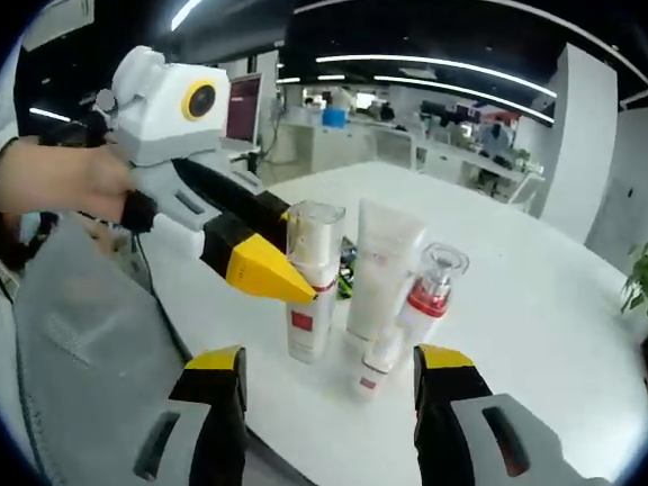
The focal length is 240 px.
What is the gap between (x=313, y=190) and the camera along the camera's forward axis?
2.477 ft

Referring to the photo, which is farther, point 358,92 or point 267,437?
point 358,92

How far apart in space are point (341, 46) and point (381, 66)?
1.026 meters

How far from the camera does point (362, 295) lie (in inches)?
9.05

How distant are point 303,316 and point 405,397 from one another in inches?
7.20

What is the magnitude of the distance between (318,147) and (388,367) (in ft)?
10.310

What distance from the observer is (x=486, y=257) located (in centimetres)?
47.8

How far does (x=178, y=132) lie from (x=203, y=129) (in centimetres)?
2.2

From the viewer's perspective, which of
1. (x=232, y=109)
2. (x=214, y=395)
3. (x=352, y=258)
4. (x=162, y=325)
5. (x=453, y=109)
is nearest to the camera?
(x=214, y=395)

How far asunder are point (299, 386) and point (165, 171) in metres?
0.244

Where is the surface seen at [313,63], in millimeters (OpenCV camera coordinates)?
(-271, -4087, 4314)

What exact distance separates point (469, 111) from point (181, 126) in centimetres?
527.8

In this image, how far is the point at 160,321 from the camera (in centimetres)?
28.6

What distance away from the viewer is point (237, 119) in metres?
0.667

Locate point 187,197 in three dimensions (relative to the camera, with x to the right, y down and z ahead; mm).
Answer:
(-78, -26, 119)

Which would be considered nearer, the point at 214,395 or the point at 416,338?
the point at 214,395

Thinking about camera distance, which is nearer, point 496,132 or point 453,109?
point 496,132

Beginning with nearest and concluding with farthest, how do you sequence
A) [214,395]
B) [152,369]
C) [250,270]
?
[214,395] < [250,270] < [152,369]

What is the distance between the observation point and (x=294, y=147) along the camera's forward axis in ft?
12.068

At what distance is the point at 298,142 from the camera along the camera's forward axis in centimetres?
359.1

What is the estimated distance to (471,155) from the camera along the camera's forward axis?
7.937ft

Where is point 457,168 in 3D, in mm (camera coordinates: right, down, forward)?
(1307, -743, 2009)

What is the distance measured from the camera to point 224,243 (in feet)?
0.368
